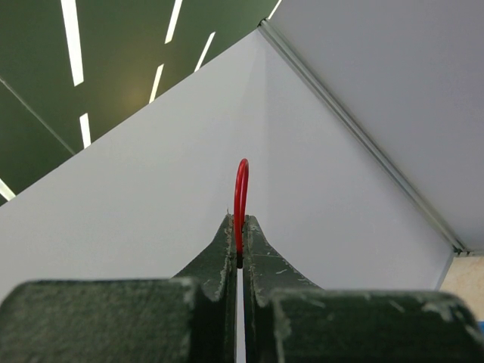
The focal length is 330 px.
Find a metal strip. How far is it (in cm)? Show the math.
Location: (274, 38)
Edge pixels: (261, 22), (463, 251)
Apparent size = sqrt((463 - 261)^2 + (251 - 22)^2) = 305 px
Physical size ≈ 96.7 cm
Distance from the camera = focal length * physical size / apparent size = 330 * 96.7 / 305 = 104.6 cm
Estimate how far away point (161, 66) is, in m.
2.76
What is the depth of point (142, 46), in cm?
247.4
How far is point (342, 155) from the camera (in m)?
0.99
